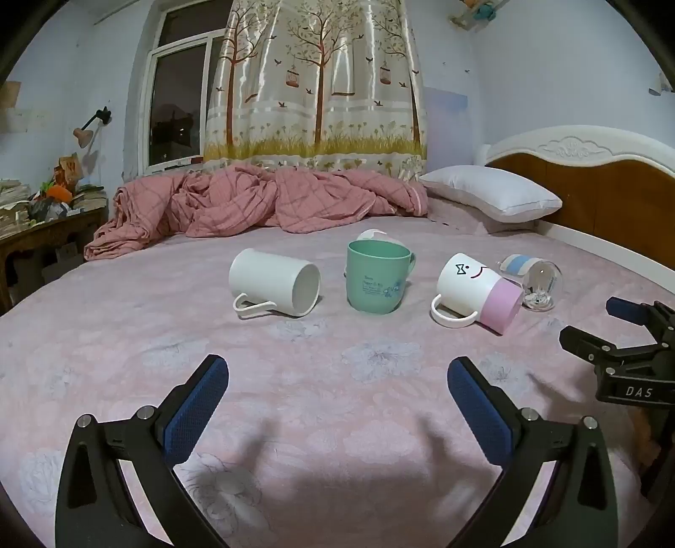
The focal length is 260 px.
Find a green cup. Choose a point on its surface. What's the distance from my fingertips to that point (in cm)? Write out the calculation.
Where the fingertips would meet: at (335, 349), depth ≈ 13.1 cm
Green cup: at (376, 277), depth ≈ 33.4 cm
Forward = object depth − fingertip depth = 33.4 − 13.1 = 20.3 cm
Right of the fingertips ≈ 5.4 cm
Down from the fingertips ≈ -4.1 cm
Straight-line distance = √(forward² + right² + down²) = √(20.3² + 5.4² + (-4.1)²) = 21.4 cm
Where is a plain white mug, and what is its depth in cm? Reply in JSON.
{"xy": [274, 281], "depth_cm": 32.3}
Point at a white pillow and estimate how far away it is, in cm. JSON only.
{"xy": [494, 192], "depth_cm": 77.7}
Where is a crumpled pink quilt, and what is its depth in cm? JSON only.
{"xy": [262, 202], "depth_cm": 97.0}
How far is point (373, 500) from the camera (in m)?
0.11
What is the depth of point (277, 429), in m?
0.16
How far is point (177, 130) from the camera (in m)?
1.21
